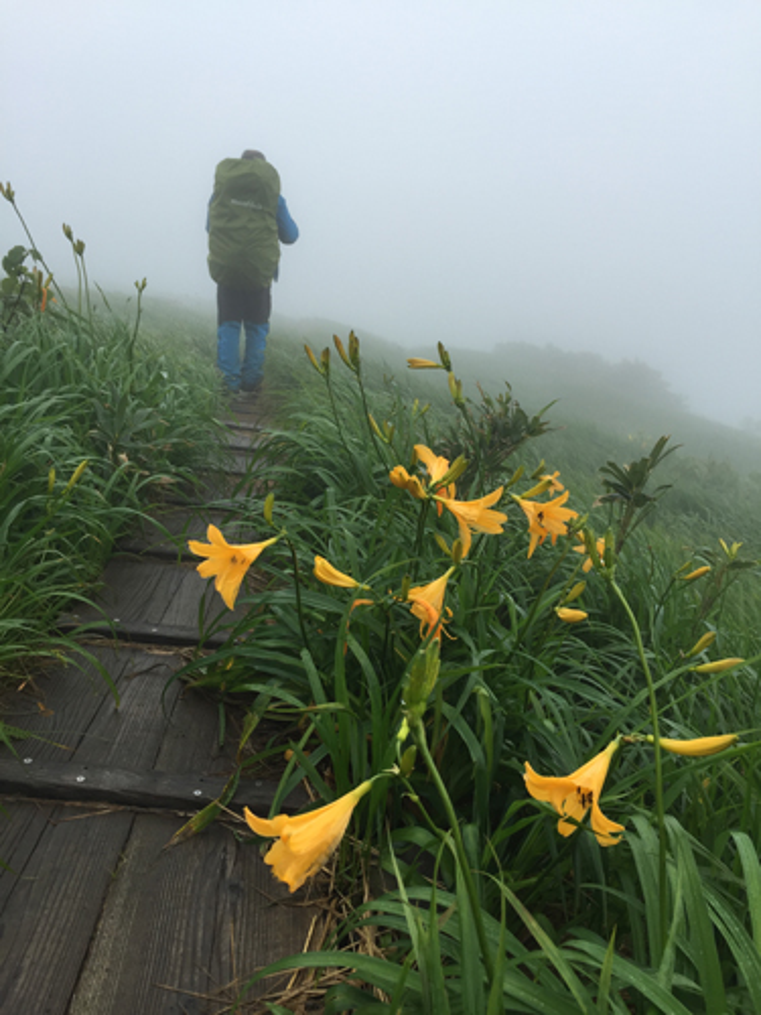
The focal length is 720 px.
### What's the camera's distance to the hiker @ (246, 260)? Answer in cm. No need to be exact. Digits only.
469

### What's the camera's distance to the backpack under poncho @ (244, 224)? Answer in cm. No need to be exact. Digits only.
468

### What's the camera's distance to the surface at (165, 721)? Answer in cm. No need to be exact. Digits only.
150

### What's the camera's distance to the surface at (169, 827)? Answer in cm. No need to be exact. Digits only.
128

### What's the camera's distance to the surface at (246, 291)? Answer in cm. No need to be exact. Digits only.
482

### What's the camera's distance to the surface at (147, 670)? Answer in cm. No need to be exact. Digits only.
166

